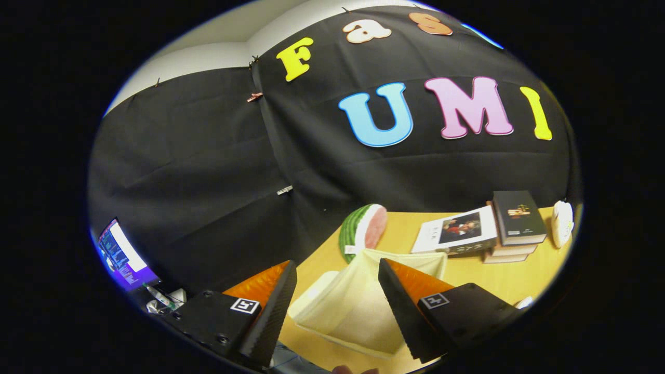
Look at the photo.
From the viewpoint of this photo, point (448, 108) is 19.8 inches away.
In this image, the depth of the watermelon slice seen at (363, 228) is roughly 21.5 inches.
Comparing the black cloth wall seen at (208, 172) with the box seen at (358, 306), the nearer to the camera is the box.
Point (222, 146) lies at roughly 29.3 inches from the camera.
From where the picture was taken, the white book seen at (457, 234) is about 15.5 inches away.
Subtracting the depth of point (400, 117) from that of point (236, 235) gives 5.3 inches.
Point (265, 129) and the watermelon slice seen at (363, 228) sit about 35.6 inches from each other.
